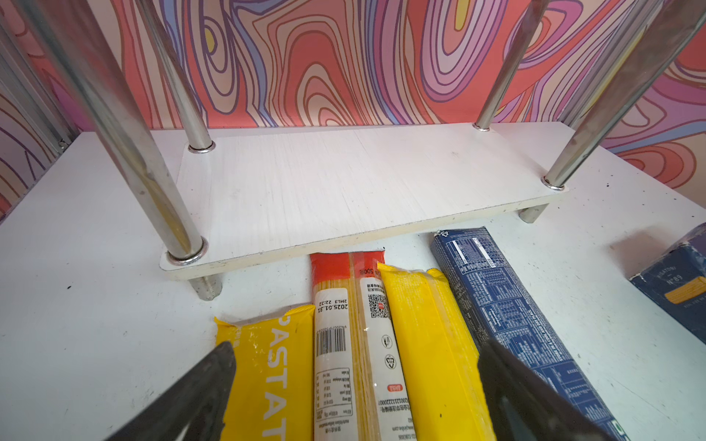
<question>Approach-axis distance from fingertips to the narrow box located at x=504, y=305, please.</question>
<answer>Still 12.0 centimetres.</answer>
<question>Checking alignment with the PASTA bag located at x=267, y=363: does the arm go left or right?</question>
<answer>Left, I think.</answer>
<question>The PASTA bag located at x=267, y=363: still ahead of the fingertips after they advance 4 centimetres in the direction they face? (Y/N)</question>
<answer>Y</answer>
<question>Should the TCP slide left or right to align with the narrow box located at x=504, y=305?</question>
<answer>Looks like right.</answer>
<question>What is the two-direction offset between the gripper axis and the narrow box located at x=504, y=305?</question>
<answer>The gripper should go 15.1 centimetres to the right and 9.8 centimetres down.</answer>
